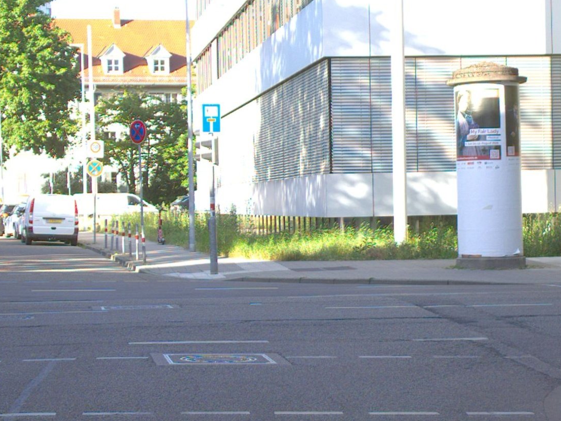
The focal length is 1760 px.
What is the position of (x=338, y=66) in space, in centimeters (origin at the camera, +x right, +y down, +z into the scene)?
(159, -391, 4823)

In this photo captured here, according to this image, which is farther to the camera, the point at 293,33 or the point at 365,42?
the point at 293,33

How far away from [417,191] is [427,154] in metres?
4.24

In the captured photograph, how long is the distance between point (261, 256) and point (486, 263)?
774cm

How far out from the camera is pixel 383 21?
4704cm

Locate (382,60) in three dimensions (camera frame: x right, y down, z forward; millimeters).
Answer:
(2745, -3989, 47171)

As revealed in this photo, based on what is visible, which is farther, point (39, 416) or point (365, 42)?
point (365, 42)

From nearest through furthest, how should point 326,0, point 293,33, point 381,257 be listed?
point 381,257 → point 326,0 → point 293,33

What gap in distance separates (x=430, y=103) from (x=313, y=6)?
27.5ft

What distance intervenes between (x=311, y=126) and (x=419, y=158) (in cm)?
1076

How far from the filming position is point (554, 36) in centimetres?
4758

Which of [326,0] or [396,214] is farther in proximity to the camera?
[326,0]

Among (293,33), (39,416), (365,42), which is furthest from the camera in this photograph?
(293,33)

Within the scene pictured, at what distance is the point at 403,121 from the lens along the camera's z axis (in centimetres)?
4725

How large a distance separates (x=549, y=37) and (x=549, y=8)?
0.77 m

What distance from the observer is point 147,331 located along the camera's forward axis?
19961 mm

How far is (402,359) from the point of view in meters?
16.8

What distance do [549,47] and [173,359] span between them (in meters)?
32.5

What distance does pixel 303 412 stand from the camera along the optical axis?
508 inches

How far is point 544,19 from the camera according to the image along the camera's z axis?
47549 mm

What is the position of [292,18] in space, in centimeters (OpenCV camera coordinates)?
(39, -644, 5945)

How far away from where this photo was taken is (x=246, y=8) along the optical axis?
7180cm

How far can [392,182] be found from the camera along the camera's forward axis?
47096 mm
